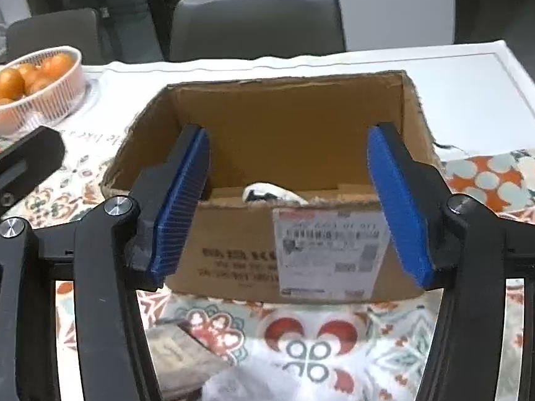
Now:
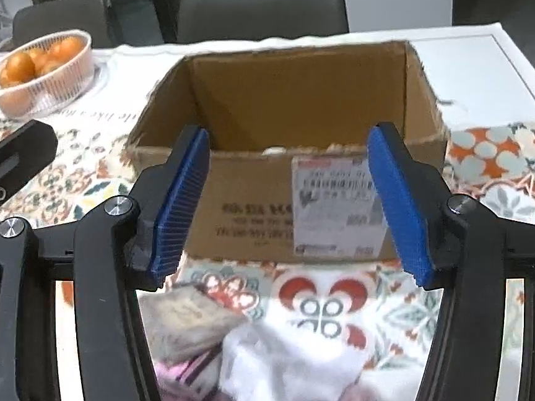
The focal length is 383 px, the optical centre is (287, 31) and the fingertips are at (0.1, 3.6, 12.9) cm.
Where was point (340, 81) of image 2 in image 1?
[333, 114]
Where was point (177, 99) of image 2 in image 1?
[160, 129]
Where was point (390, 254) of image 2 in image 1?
[382, 295]
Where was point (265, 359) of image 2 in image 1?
out of view
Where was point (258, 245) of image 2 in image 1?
[243, 287]
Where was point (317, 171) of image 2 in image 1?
[300, 222]
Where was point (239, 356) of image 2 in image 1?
out of view
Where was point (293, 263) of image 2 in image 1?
[280, 303]
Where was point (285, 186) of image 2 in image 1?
[267, 235]
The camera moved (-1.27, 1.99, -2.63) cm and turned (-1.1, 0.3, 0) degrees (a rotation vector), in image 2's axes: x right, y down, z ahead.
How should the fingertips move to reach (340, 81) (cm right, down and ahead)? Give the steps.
In image 1: (333, 114)
Lens distortion: small
Corrected for the turn = (333, 114) rotated by (1.1, -0.3, 0) degrees = (331, 106)
Shift in y = 106 - 81 = 25 px
Pixels from centre = 106 - 31 = 75 px
Depth = (focal length · move down - pixels from centre · move ahead) / shift = (383 · 1.99 - 75 · (-2.63)) / 25 = (762.17 - (-197.25)) / 25 = 959.42 / 25 = 38.4 cm
Right of the camera ≈ 5.4 cm
Down from the camera ≈ 5.2 cm
Offset = (right, down, depth) - fingertips = (5.4, 5.2, 38.4) - (0.1, 3.6, 12.9) = (5.3, 1.6, 25.5) cm
Between the fingers? no
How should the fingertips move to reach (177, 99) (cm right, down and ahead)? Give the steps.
In image 1: (160, 129)
Lens distortion: too large to triangulate
Depth by eye ≈ 36.4 cm
Right of the camera ≈ -10.9 cm
Down from the camera ≈ 6.8 cm
Offset = (right, down, depth) - fingertips = (-10.9, 6.8, 36.4) - (0.1, 3.6, 12.9) = (-11.0, 3.2, 23.5) cm
Between the fingers? no
